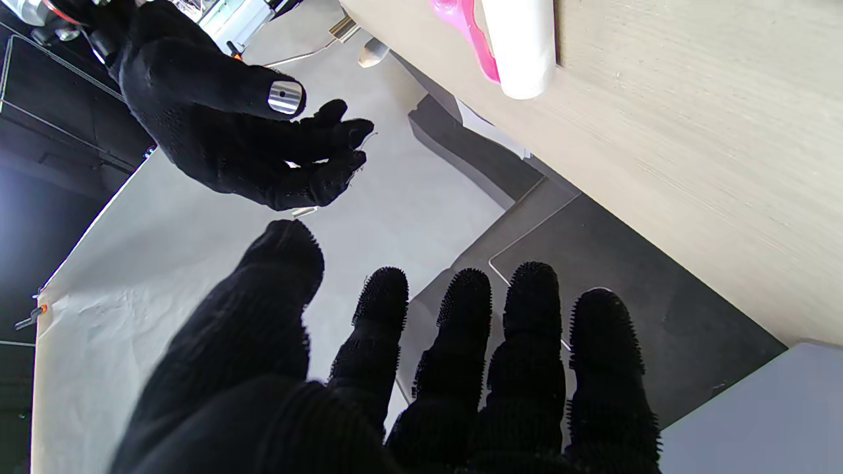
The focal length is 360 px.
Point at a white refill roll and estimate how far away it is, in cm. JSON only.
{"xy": [519, 20], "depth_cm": 22.9}
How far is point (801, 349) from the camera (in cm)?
27.9
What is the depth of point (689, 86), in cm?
20.1
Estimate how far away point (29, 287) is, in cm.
269.9
